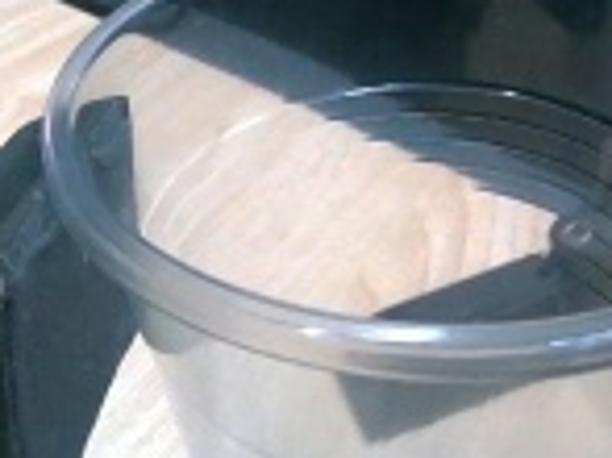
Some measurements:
What distance is pixel <110, 68> from the camera at? Use a full sentence.

Along the camera's viewing axis, pixel <110, 68> is 3.5 inches out.

Please tell me the depth of pixel <435, 164> as seen from the camera. Use a full sentence.

In camera coordinates, pixel <435, 164> has a depth of 4.9 inches.

Pixel <6, 126> and pixel <301, 64>: which is further from the camera? Use a full sentence.

Of pixel <6, 126> and pixel <301, 64>, the one with the larger depth is pixel <6, 126>.

Next: depth of pixel <314, 247> minus depth of pixel <176, 89>. Use a full sentence.

The offset in depth of pixel <314, 247> relative to pixel <176, 89> is 1.0 inches.

